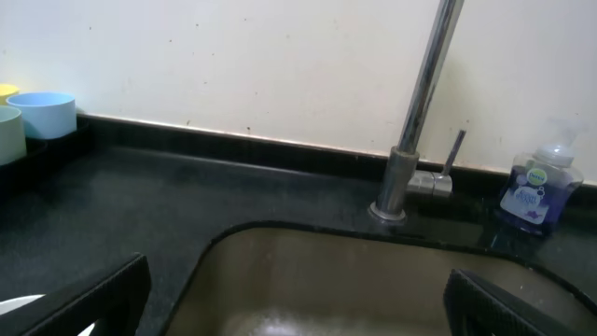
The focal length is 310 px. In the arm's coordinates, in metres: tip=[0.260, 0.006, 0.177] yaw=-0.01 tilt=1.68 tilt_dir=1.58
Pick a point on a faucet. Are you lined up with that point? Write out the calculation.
Faucet: pixel (405, 178)
Where the gripper would land if lowered vertically: below the image
Offset right in the image ~ 0.108 m
Offset up in the image ~ 0.228 m
Image right, in the arm's axes = (cos(yaw), sin(yaw)) = (cos(-0.01), sin(-0.01)) = (1.000, -0.010)
Image up, in the arm's axes = (-sin(yaw), cos(yaw)) = (0.010, 1.000)
Move = offset right * image right + offset up * image up = 0.108 * (1.000, -0.010) + 0.228 * (0.010, 1.000) = (0.110, 0.227) m
Target = tip + move = (0.260, 0.006) + (0.110, 0.227) = (0.370, 0.233) m
Length of the move = sqrt(0.110**2 + 0.227**2) = 0.252 m
Lined up (within 0.02 m)? 0.252 >= 0.02, so no
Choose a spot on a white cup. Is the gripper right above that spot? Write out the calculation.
White cup: pixel (13, 148)
Where the gripper would land if lowered vertically: below the image
Offset right in the image ~ -0.338 m
Offset up in the image ~ 0.222 m
Image right, in the arm's axes = (cos(yaw), sin(yaw)) = (cos(-0.01), sin(-0.01)) = (1.000, -0.010)
Image up, in the arm's axes = (-sin(yaw), cos(yaw)) = (0.010, 1.000)
Move = offset right * image right + offset up * image up = -0.338 * (1.000, -0.010) + 0.222 * (0.010, 1.000) = (-0.336, 0.225) m
Target = tip + move = (0.260, 0.006) + (-0.336, 0.225) = (-0.076, 0.231) m
Length of the move = sqrt((-0.336)**2 + 0.225**2) = 0.404 m
Lined up (within 0.02 m)? 0.404 >= 0.02, so no
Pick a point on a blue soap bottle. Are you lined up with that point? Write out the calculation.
Blue soap bottle: pixel (544, 181)
Where the gripper would land if lowered vertically: below the image
Offset right in the image ~ 0.270 m
Offset up in the image ~ 0.245 m
Image right, in the arm's axes = (cos(yaw), sin(yaw)) = (cos(-0.01), sin(-0.01)) = (1.000, -0.010)
Image up, in the arm's axes = (-sin(yaw), cos(yaw)) = (0.010, 1.000)
Move = offset right * image right + offset up * image up = 0.270 * (1.000, -0.010) + 0.245 * (0.010, 1.000) = (0.272, 0.242) m
Target = tip + move = (0.260, 0.006) + (0.272, 0.242) = (0.532, 0.248) m
Length of the move = sqrt(0.272**2 + 0.242**2) = 0.364 m
Lined up (within 0.02 m)? 0.364 >= 0.02, so no
